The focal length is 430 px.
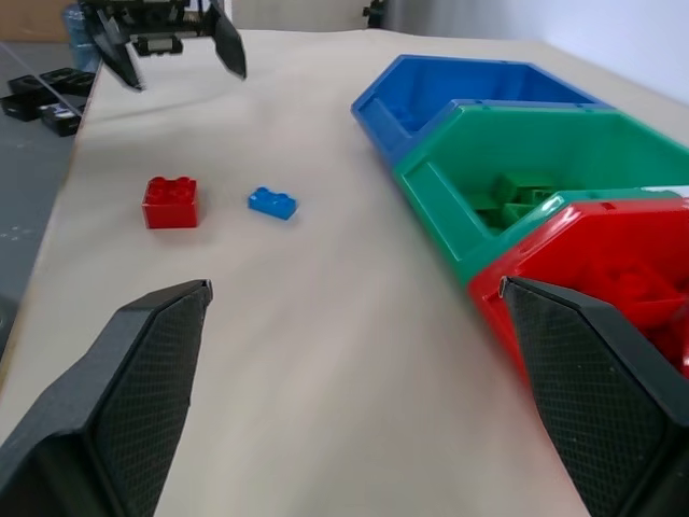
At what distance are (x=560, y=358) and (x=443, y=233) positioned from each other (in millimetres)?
175

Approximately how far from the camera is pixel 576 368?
0.074m

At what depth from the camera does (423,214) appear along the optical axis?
26.7cm

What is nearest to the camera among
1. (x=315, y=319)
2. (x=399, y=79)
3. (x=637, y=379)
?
(x=637, y=379)

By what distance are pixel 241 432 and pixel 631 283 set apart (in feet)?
0.646

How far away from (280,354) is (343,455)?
58 millimetres

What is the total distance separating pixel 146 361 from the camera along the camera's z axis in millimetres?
68

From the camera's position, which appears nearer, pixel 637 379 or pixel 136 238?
pixel 637 379

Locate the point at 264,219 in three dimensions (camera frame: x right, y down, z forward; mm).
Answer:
(-51, -25, 297)

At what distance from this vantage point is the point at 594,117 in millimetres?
310

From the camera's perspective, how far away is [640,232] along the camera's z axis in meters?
0.207

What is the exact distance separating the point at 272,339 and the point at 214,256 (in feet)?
0.247

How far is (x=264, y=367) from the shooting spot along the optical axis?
0.203 metres

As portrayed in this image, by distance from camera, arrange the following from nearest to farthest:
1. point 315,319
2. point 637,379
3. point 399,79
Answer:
1. point 637,379
2. point 315,319
3. point 399,79

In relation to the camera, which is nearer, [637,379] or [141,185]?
[637,379]

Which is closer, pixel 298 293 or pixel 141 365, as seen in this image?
pixel 141 365

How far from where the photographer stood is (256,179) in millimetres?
334

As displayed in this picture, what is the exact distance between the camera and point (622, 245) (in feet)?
0.688

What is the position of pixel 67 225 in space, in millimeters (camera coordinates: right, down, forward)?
(-171, -19, 267)

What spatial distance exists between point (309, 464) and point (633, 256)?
19.0 cm

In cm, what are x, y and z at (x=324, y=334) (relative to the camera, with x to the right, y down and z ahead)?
(-0.7, 4.1, 22.3)

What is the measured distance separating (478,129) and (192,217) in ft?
0.655

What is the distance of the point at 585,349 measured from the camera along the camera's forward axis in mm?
72
